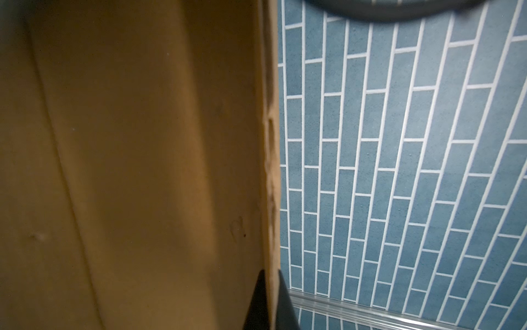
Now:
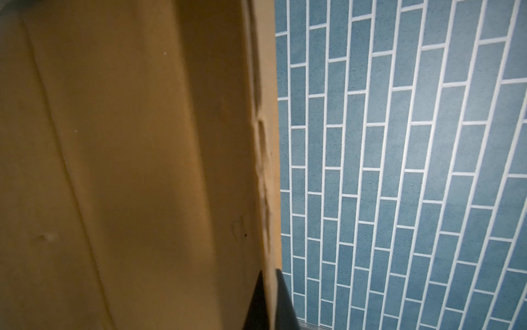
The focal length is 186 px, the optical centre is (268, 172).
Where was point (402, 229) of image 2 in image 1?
[398, 200]
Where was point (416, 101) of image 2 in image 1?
[420, 64]
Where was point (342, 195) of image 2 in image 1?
[339, 167]
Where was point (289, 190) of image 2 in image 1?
[285, 165]
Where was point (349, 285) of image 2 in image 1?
[345, 256]
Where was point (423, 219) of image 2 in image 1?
[419, 189]
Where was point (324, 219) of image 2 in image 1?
[320, 192]
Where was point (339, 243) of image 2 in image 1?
[336, 216]
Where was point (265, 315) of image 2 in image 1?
on the gripper
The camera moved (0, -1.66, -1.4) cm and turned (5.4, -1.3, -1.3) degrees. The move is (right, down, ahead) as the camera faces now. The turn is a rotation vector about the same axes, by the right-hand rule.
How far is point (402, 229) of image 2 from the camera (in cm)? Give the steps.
Same point in image 1: (398, 200)
Lens distortion: small
Corrected for the turn = (398, 200) rotated by (-5.4, 1.3, 1.3) degrees = (406, 222)
Disparity in y = 222 - 229 = -7 px, too small to triangulate
Depth ≈ 43.4 cm
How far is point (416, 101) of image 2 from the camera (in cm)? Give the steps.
Same point in image 1: (420, 64)
Lens distortion: small, but non-square pixels can throw off triangulation
Depth ≈ 36.6 cm
